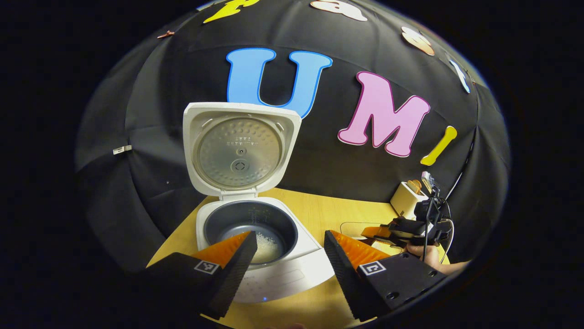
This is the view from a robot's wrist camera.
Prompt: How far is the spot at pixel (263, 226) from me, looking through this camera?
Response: 39.7 centimeters

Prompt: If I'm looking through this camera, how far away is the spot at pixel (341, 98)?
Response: 40.4 centimeters

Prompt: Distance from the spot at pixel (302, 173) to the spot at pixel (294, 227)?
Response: 33.4 centimeters

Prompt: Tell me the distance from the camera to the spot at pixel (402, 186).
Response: 62.5 centimeters

